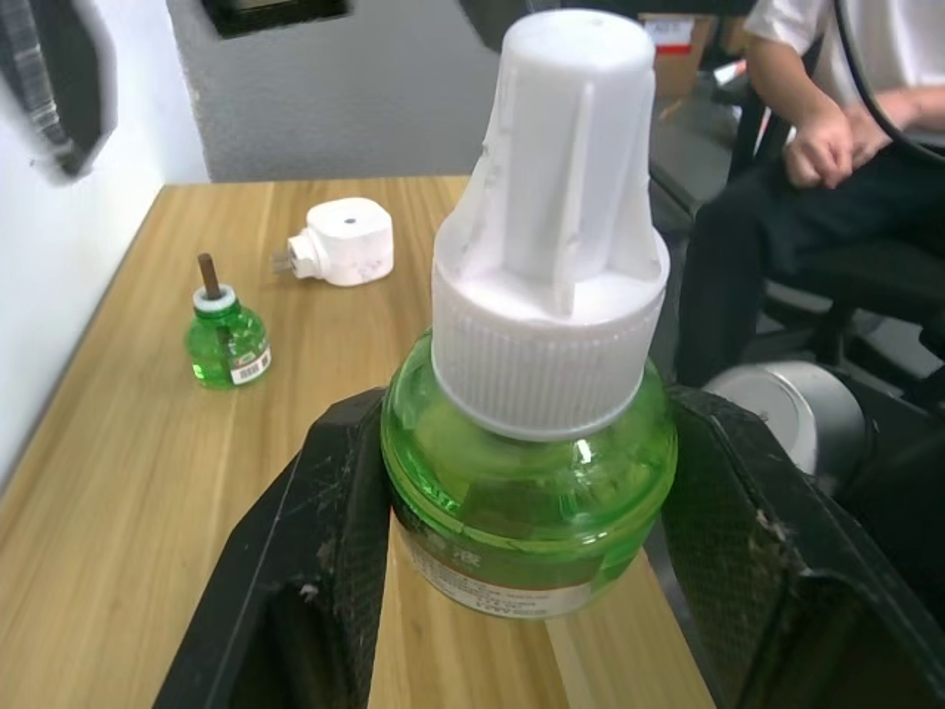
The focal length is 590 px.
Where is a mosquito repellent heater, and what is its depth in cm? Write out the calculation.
Location: (343, 241)
Endpoints: (287, 241), (392, 241)
Size in pixels = 392 - 287 = 105 px
Real size ~ 7.1 cm
Depth = focal length * real size / size in pixels = 590 * 7.1 / 105 = 39.9 cm
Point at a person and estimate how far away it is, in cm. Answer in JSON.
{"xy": [826, 133], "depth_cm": 84.3}
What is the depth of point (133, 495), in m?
0.272
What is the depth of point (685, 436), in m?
0.078
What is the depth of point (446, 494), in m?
0.070
